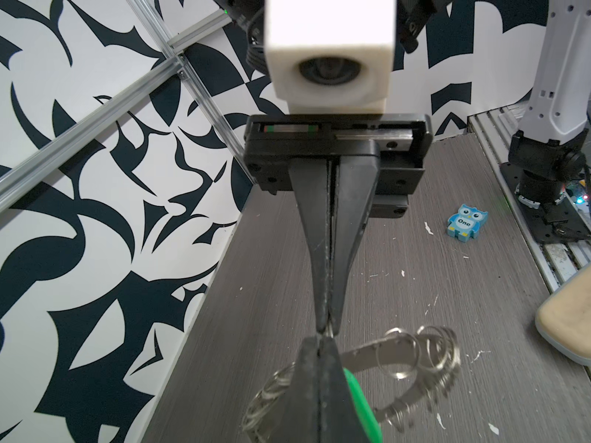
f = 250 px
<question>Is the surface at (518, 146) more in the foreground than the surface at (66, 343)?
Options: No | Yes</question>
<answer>Yes</answer>
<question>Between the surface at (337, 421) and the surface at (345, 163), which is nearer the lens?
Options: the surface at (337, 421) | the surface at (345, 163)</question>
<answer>the surface at (337, 421)</answer>
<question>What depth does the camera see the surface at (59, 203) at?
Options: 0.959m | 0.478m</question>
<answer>0.478m</answer>
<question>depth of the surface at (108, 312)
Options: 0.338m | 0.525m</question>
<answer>0.525m</answer>
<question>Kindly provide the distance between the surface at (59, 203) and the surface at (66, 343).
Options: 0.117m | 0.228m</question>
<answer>0.228m</answer>
